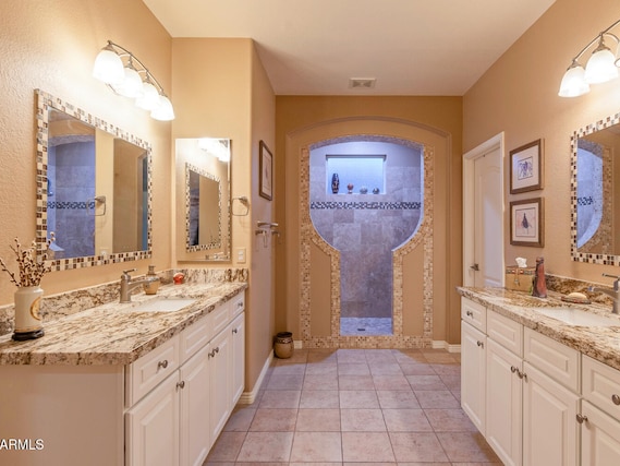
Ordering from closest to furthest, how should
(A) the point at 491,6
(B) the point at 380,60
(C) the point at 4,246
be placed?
(C) the point at 4,246 → (A) the point at 491,6 → (B) the point at 380,60

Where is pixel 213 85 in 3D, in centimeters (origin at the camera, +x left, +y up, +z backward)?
(74, 113, -249)

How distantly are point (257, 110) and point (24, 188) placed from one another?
1.79 metres

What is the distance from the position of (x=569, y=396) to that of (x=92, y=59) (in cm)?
264

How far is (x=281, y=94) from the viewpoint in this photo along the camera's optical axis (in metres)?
3.56

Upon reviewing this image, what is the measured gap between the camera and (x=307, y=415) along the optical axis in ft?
7.61

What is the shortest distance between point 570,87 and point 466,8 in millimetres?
917

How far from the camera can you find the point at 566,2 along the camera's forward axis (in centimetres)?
198

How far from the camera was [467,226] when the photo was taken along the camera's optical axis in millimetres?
3426

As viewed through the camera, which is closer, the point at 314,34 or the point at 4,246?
the point at 4,246

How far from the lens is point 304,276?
362cm

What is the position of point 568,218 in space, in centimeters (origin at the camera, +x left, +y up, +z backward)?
(-158, 9, -197)

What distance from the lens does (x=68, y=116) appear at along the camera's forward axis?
5.04 ft

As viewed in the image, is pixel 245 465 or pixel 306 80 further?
pixel 306 80

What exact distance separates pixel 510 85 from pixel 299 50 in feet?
5.70

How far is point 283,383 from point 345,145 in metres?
3.66

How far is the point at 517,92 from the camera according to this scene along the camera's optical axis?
250 centimetres

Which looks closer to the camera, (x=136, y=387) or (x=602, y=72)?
(x=136, y=387)

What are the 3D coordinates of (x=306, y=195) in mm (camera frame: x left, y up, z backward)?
(34, 414, -3624)

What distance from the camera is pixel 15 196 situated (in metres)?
1.29

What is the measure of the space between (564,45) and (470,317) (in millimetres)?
1785

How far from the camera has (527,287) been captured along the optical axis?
6.75 feet

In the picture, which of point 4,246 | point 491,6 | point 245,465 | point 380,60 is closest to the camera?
point 4,246
